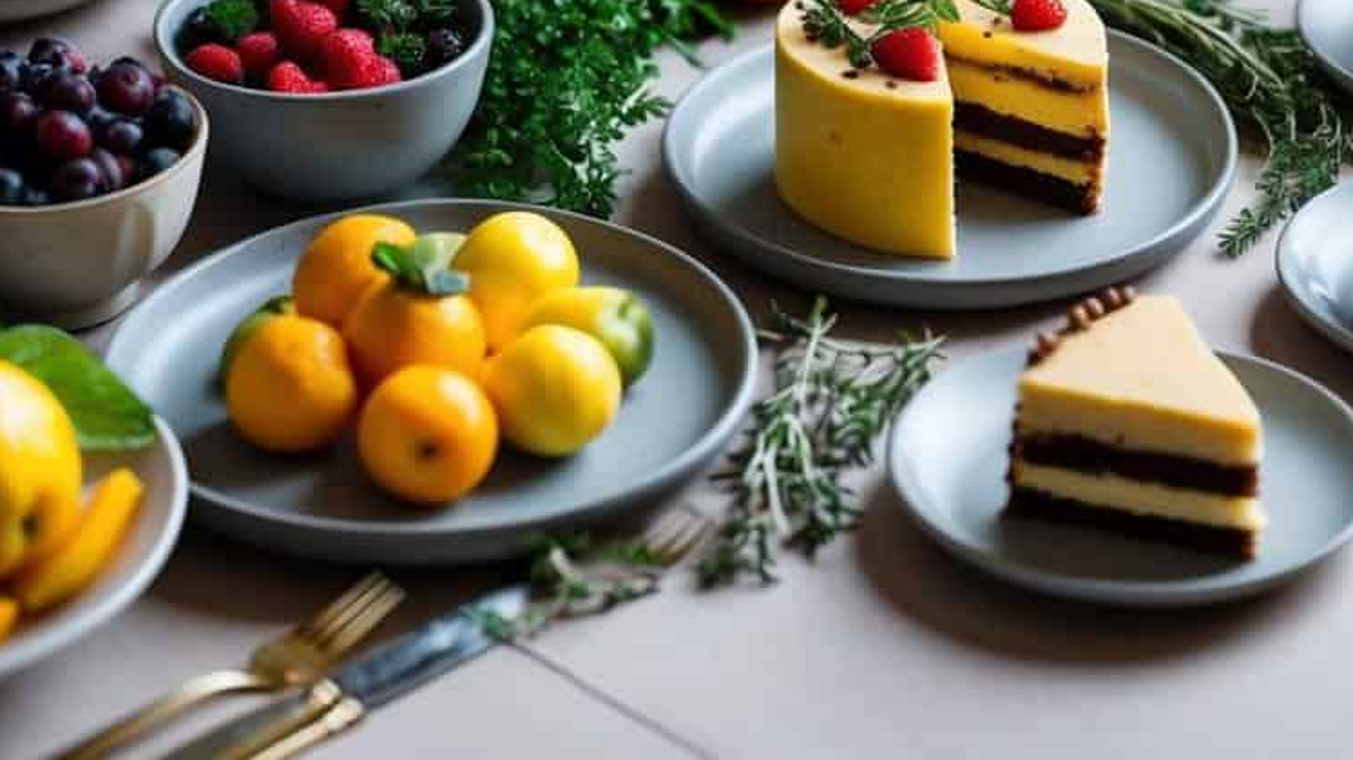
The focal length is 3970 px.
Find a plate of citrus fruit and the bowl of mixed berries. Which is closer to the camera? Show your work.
Plate of citrus fruit: at (439, 379), depth ~ 132.2 cm
Bowl of mixed berries: at (330, 67), depth ~ 146.4 cm
Compare the depths: 132.2 < 146.4
Closer to the camera: plate of citrus fruit
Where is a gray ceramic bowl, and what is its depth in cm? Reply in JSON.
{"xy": [334, 122], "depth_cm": 144.4}
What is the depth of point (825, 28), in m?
1.47
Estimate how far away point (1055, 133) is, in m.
1.47
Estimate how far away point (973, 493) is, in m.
1.33
